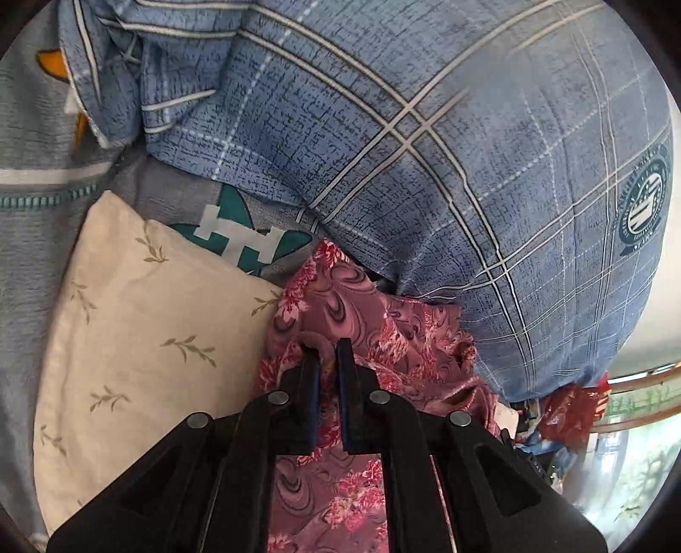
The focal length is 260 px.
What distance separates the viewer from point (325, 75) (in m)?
0.102

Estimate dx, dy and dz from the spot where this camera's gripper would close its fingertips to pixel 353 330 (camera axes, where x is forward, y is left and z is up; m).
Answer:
(-0.005, -0.009, 0.011)

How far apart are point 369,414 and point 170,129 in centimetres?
16.3

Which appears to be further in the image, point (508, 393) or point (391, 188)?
point (508, 393)

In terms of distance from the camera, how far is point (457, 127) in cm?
11.6

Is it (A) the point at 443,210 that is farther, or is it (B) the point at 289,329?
(A) the point at 443,210

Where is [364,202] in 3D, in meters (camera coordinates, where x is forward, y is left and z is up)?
(0.153, -0.018, 0.047)

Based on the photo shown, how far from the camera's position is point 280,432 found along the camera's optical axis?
65mm

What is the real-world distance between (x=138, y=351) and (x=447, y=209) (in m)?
0.184

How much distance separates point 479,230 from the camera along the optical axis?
160 mm

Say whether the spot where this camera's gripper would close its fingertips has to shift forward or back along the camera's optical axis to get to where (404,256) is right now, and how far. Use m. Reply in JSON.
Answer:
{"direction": "forward", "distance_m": 0.048}

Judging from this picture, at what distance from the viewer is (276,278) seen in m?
0.140

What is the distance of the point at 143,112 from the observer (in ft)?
0.299

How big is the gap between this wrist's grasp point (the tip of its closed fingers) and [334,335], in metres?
0.016

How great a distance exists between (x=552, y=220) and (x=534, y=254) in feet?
0.110

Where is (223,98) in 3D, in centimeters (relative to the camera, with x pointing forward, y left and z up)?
(10.8, 6.0, 9.9)

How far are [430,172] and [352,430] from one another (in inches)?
5.38

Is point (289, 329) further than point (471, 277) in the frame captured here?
No

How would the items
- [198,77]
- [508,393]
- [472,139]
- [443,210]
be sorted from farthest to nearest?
[508,393], [443,210], [472,139], [198,77]

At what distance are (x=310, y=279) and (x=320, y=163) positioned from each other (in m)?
0.066

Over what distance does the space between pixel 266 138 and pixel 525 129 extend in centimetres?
15.6

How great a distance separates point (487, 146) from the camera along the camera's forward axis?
121 mm

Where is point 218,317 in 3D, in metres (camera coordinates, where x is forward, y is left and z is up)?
(0.109, 0.052, -0.017)

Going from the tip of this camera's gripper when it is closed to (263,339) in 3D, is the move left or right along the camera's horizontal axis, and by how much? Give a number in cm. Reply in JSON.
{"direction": "left", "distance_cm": 3.4}

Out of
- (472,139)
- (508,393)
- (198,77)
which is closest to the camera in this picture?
(198,77)

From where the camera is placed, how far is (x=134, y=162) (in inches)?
4.00

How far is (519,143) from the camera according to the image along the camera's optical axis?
4.54 inches
